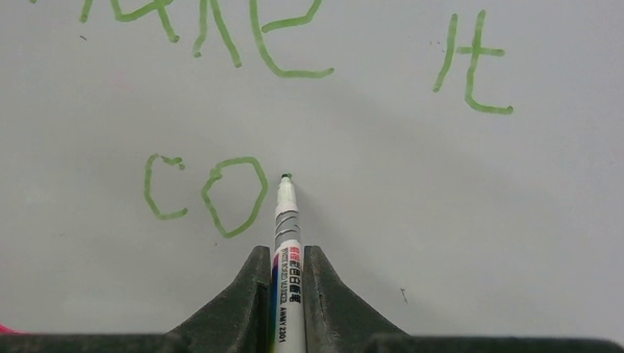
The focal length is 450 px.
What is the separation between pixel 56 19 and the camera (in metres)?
0.191

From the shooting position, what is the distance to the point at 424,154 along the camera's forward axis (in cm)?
21.6

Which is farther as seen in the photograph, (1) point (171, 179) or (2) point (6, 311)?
(2) point (6, 311)

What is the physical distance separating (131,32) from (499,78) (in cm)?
16.0

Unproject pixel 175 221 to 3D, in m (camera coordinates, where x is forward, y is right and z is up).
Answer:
(0.226, -0.069, -0.023)

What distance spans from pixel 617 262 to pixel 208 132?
0.220m

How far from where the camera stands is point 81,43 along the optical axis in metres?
0.195

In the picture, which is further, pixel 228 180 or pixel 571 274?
pixel 571 274

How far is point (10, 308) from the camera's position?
240 millimetres

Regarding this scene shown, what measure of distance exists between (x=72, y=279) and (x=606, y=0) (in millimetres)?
283

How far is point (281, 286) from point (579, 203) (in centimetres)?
17.6

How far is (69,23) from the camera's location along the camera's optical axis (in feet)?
0.629

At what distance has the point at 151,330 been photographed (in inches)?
9.89

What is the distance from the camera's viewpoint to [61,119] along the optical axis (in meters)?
0.206

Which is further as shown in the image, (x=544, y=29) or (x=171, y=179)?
(x=171, y=179)

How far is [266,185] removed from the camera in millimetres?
220

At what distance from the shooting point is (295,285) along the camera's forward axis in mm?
122

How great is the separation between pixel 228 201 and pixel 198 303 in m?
0.065

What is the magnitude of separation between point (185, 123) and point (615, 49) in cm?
18.9

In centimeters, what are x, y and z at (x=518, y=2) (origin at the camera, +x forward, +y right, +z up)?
(19.3, 8.4, 7.1)

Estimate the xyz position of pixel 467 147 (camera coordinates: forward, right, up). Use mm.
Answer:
(215, 72, 13)

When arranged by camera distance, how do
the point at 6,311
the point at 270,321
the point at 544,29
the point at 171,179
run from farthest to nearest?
the point at 6,311 → the point at 171,179 → the point at 544,29 → the point at 270,321

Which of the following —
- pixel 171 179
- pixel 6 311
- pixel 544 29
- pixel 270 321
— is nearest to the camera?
pixel 270 321
